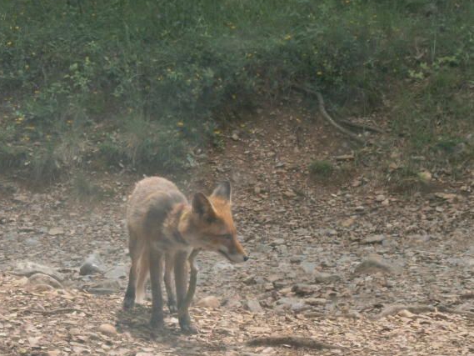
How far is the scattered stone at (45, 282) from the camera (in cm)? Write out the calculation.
Edge pixels: (27, 280), (62, 285)
Actual size ≈ 29.1 cm
Size in the image = √((62 − 27)² + (285 − 280)²) = 35 px
Focal length ≈ 1790 px
Depth = focal length × actual size ÷ size in the image = 1790 × 29.1 ÷ 35 = 1488.3 cm
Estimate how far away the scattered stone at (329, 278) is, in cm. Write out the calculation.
Edge pixels: (313, 277), (341, 279)
Actual size ≈ 25.7 cm
Size in the image = √((341 − 313)² + (279 − 277)²) = 28 px
Depth = focal length × actual size ÷ size in the image = 1790 × 25.7 ÷ 28 = 1643.0 cm
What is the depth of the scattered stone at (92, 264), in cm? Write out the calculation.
Edge pixels: (78, 271), (103, 267)
Actual size ≈ 23.6 cm
Size in the image = √((103 − 78)² + (271 − 267)²) = 25 px
Depth = focal length × actual size ÷ size in the image = 1790 × 23.6 ÷ 25 = 1689.8 cm
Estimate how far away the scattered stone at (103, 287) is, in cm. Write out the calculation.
Edge pixels: (82, 287), (124, 288)
Actual size ≈ 37.4 cm
Size in the image = √((124 − 82)² + (288 − 287)²) = 42 px
Depth = focal length × actual size ÷ size in the image = 1790 × 37.4 ÷ 42 = 1594.0 cm
